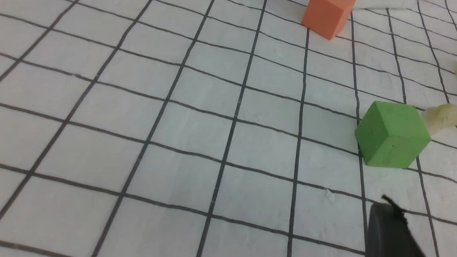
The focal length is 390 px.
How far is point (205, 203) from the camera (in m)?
0.226
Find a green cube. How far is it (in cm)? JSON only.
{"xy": [393, 137], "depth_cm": 26.8}
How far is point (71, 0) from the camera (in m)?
0.317
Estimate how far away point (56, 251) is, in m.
0.185
